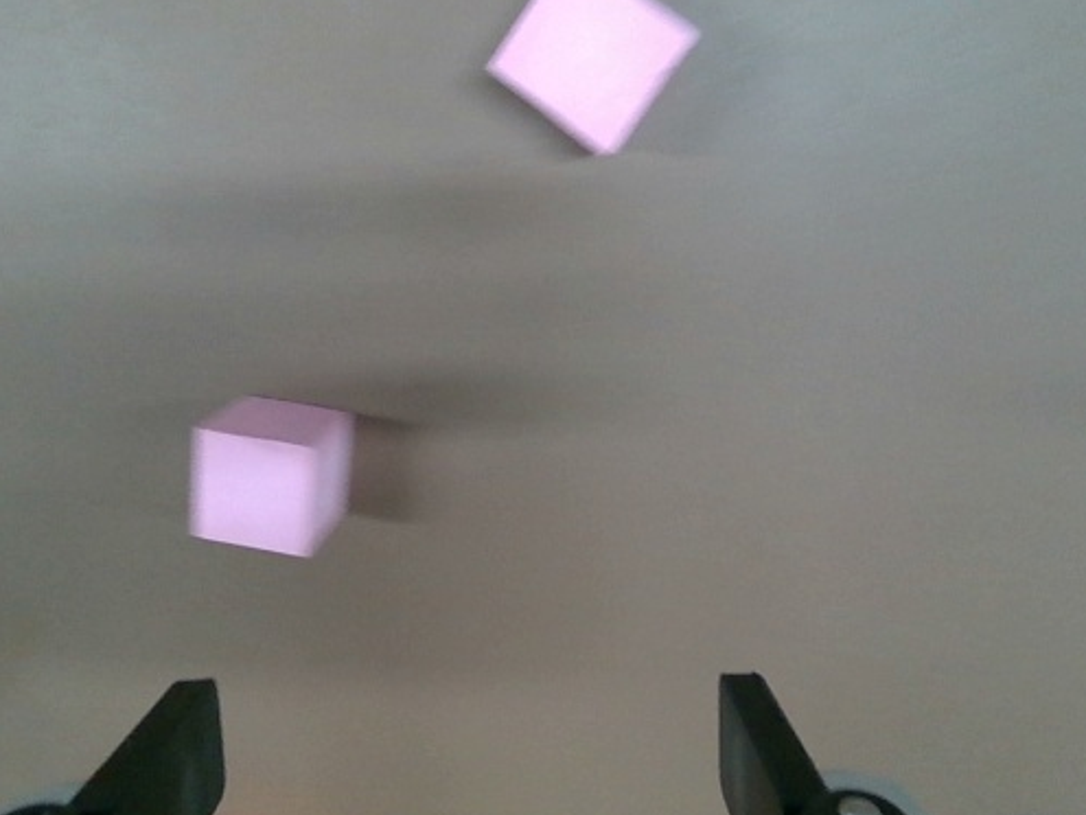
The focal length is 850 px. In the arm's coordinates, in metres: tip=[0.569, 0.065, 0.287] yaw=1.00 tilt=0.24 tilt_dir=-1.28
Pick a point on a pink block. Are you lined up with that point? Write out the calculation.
Pink block: at (594, 47)
Spot straight below the gripper: (590, 327)
Error right in the picture ≈ 0.004 m
Error up in the picture ≈ 0.134 m
Picture right, in the arm's axes = (cos(yaw), sin(yaw)) = (cos(1.00), sin(1.00)) = (0.540, 0.841)
Picture up, in the arm's axes = (-sin(yaw), cos(yaw)) = (-0.841, 0.540)
Move = error right · picture right + error up · picture up = 0.004 · (0.540, 0.841) + 0.134 · (-0.841, 0.540) = (-0.111, 0.076) m
Goal = tip + move = (0.569, 0.065) + (-0.111, 0.076) = (0.458, 0.141) m
Length of the move = √((-0.111)² + 0.076²) = 0.135 m
Lined up (within 0.02 m)? 0.135 ≥ 0.02, so no
